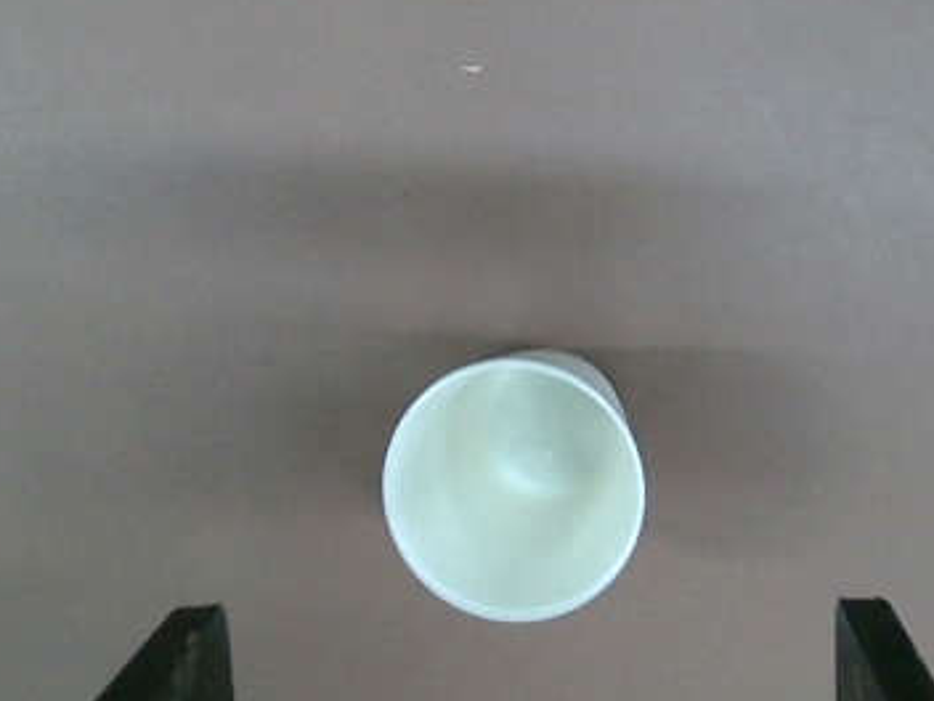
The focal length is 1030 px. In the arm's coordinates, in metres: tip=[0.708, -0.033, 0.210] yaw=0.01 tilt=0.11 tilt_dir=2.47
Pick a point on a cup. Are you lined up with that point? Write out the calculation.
Cup: pixel (516, 489)
Spot straight below the gripper: (616, 381)
Offset right in the image ~ -0.036 m
Offset up in the image ~ -0.039 m
Image right, in the arm's axes = (cos(yaw), sin(yaw)) = (cos(0.01), sin(0.01)) = (1.000, 0.010)
Image up, in the arm's axes = (-sin(yaw), cos(yaw)) = (-0.010, 1.000)
Move = offset right * image right + offset up * image up = -0.036 * (1.000, 0.010) + (-0.039) * (-0.010, 1.000) = (-0.036, -0.039) m
New position = tip + move = (0.708, -0.033) + (-0.036, -0.039) = (0.672, -0.072) m
Distance to move = sqrt((-0.036)**2 + (-0.039)**2) = 0.053 m
Lined up (within 0.02 m)? 0.053 >= 0.02, so no
